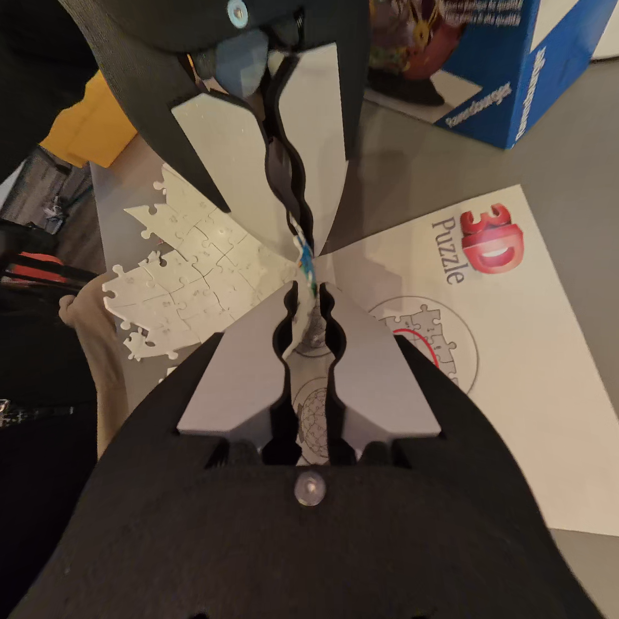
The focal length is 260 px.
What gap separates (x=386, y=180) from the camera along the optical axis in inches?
6.68

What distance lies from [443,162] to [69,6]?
166mm

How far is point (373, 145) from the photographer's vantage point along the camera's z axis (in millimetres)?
179

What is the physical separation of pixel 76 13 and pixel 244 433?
0.122 metres

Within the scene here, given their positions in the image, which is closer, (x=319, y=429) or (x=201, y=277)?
(x=319, y=429)

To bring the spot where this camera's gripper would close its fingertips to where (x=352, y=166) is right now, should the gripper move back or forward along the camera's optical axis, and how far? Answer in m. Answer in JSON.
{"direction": "forward", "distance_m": 0.033}

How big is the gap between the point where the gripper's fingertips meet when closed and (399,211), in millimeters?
73

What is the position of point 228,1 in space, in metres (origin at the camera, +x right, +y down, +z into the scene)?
(-0.024, -0.090, 0.076)

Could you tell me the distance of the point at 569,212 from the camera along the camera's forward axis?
119 millimetres

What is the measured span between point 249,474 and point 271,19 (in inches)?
5.02

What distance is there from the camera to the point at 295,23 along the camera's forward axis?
0.282 feet

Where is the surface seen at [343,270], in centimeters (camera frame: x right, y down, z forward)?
(2.2, -2.6, 17.3)

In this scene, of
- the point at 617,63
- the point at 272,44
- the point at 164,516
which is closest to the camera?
the point at 164,516

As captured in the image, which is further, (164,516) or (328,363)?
(328,363)

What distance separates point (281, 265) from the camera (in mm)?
184

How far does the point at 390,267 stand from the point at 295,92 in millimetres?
98

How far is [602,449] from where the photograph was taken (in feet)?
0.329

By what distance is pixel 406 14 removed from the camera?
114mm

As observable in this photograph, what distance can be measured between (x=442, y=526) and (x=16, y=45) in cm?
32.1

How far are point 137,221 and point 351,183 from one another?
11.69 inches

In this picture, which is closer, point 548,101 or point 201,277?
point 548,101

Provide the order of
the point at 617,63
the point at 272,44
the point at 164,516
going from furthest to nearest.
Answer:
the point at 617,63 → the point at 272,44 → the point at 164,516

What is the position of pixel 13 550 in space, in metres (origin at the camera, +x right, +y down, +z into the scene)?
(-0.241, 0.196, 0.211)

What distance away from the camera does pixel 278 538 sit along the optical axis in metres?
0.043

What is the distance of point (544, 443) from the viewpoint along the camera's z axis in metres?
0.109

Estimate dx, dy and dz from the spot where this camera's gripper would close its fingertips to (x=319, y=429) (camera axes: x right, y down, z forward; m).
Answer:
(0.006, 0.088, 0.007)

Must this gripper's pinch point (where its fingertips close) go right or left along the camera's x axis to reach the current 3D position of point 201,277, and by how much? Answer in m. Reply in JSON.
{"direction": "left", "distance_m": 0.080}
